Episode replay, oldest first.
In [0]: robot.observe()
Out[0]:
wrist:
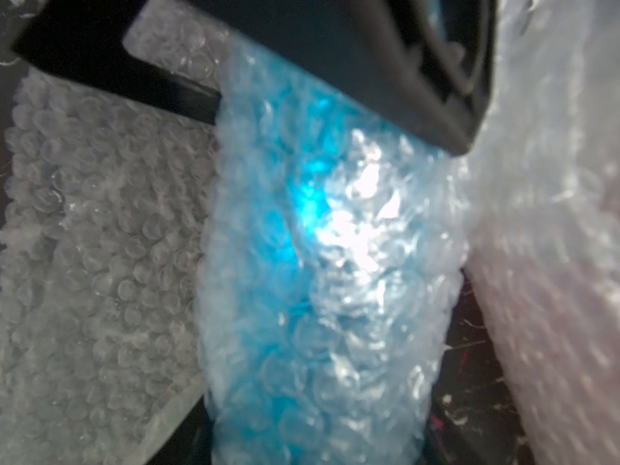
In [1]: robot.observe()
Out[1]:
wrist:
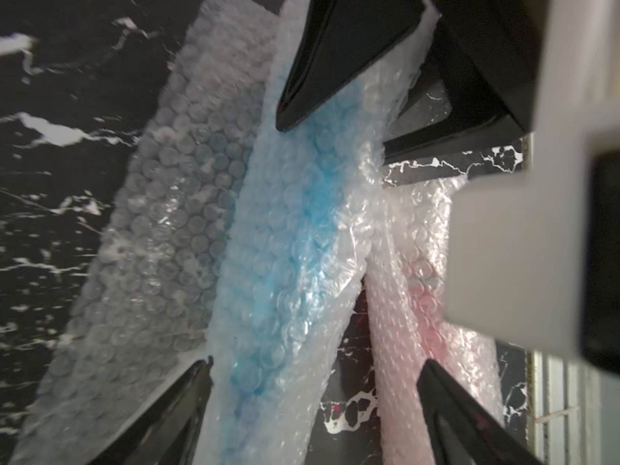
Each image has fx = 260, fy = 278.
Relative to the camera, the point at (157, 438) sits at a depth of 0.065m.
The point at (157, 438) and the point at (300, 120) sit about 0.115m from each other.
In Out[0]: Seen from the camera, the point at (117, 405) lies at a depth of 0.129m.
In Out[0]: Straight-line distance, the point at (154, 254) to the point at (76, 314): 0.050m.
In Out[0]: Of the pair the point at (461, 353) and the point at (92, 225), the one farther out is the point at (92, 225).
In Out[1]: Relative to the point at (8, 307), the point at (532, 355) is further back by 0.107m.
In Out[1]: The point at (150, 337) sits 0.157m from the camera.
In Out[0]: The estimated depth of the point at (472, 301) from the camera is 0.103m.
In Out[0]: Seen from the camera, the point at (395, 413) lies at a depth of 0.063m.
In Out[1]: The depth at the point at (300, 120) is 0.121m.
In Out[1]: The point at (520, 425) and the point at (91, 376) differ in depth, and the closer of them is the point at (91, 376).
